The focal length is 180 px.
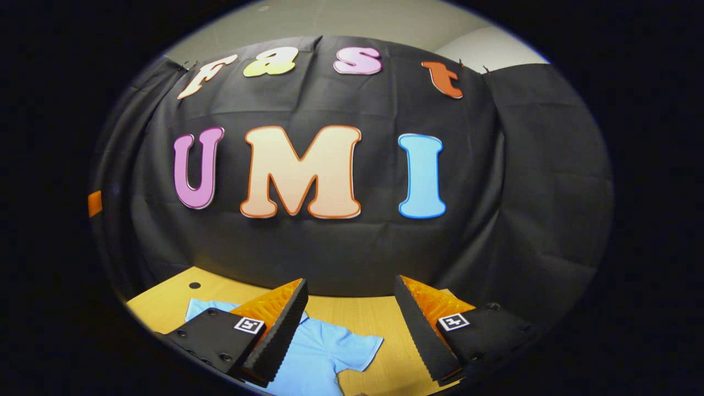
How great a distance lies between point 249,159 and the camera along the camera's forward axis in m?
0.436

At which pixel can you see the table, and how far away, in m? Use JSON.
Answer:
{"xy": [352, 313], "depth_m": 0.431}

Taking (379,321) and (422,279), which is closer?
(379,321)

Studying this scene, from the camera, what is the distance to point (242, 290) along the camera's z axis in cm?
45.8

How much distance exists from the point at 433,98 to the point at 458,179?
1.283 ft

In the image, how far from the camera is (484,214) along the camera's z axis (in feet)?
1.805

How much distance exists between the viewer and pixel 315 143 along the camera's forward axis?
0.470 metres

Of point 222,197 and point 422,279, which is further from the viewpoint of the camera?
point 422,279

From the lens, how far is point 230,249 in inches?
18.68

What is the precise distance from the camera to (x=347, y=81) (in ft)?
1.637

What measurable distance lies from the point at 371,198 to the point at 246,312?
1.474 feet

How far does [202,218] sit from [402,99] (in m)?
0.853

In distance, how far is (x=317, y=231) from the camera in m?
0.487

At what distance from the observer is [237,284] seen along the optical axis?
0.484m

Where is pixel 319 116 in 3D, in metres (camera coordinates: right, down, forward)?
(-0.102, -0.300, 0.479)

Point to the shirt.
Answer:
(322,352)

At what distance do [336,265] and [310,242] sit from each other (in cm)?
11.4

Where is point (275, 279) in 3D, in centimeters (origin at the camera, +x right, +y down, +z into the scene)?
(-26.2, 29.8, 50.4)
